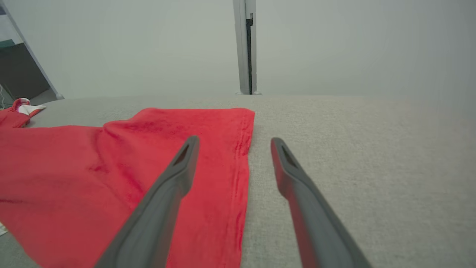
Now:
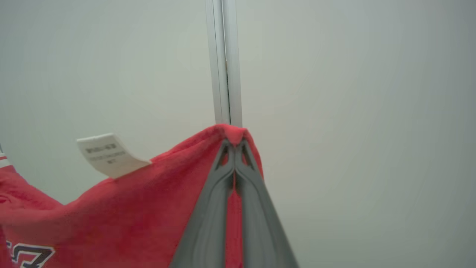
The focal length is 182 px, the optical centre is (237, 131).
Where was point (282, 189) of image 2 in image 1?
[296, 18]
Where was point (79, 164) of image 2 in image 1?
[103, 23]
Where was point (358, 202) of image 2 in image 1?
[361, 24]
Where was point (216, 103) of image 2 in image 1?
out of view
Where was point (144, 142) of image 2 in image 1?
out of view
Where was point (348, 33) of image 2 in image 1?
out of view
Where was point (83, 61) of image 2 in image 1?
out of view
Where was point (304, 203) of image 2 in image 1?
[313, 30]
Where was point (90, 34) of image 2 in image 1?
out of view
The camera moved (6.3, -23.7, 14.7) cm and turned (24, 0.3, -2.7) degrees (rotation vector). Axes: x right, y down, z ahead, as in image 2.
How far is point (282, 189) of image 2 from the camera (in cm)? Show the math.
Same point in image 1: (296, 18)
Lens distortion: small
Corrected for the turn = (296, 18) rotated by (-24, -0.3, 2.7) degrees = (290, 108)
Shift in y = 108 - 189 = -81 px
Pixels from centre = 108 - 131 = -23 px
Depth = (focal length * move down - pixels from centre * move ahead) / shift = (182 * (-23.7) - (-23) * 14.7) / (-81) = (-4313.4 - (-338.1)) / (-81) = -3975.3 / (-81) = 49.1 cm
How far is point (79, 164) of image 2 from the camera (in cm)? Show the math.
Same point in image 1: (103, 23)
Lens distortion: too large to triangulate
Depth by eye ~ 61.1 cm
